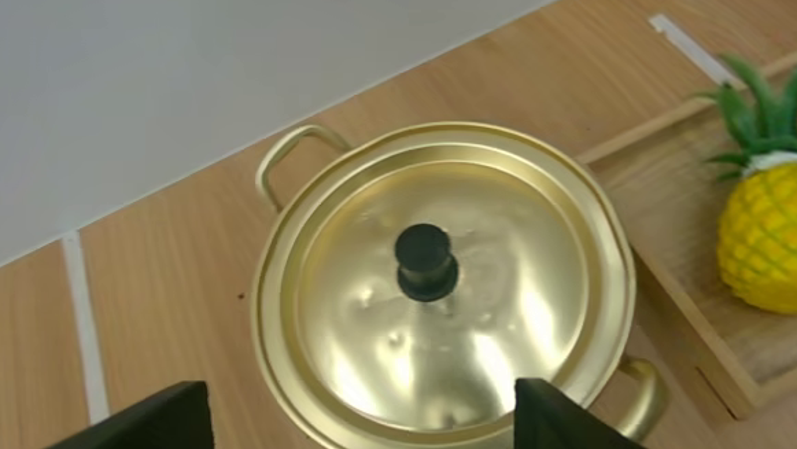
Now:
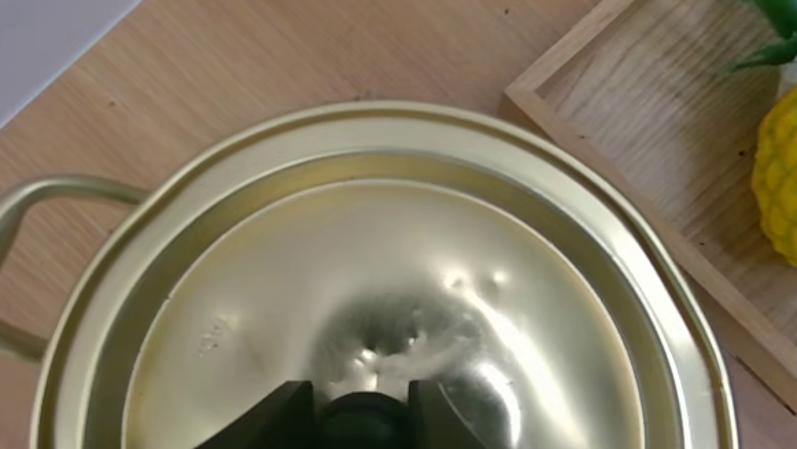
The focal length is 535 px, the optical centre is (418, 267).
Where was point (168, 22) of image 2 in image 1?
[317, 115]
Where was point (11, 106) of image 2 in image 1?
[217, 149]
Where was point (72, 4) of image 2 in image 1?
[268, 96]
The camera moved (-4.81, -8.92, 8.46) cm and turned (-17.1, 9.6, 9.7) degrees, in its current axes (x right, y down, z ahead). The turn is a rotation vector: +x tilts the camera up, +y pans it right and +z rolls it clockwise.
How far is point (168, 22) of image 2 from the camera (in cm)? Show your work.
In image 1: (317, 115)
Lens distortion: small
Without the rotation = (317, 115) rotated by (17.1, -9.6, -9.7) degrees = (152, -61)
Disparity in y = -61 - 22 = -83 px
Pixels from centre = -61 - 267 = -328 px
Depth = (focal length * move down - pixels from centre * move ahead) / disparity = (535 * (-8.92) - (-328) * 8.46) / (-83) = (-4772.2 - (-2774.88)) / (-83) = -1997.32 / (-83) = 24.1 cm
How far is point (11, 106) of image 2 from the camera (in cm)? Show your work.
In image 1: (217, 149)
Lens distortion: small
Without the rotation = (217, 149) rotated by (17.1, -9.6, -9.7) degrees = (38, -2)
Disparity in y = -2 - 106 = -108 px
Pixels from centre = -2 - 267 = -269 px
Depth = (focal length * move down - pixels from centre * move ahead) / disparity = (535 * (-8.92) - (-269) * 8.46) / (-108) = (-4772.2 - (-2275.74)) / (-108) = -2496.46 / (-108) = 23.1 cm
